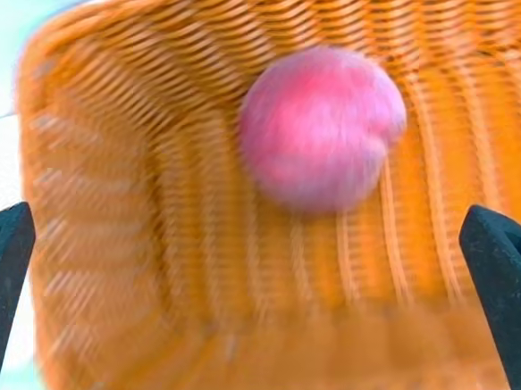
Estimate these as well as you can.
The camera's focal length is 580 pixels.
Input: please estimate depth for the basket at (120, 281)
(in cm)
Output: It's about 30.2 cm away.
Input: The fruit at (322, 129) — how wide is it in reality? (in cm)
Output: Somewhere near 6.8 cm.
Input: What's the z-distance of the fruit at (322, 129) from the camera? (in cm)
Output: Close to 24.1 cm.
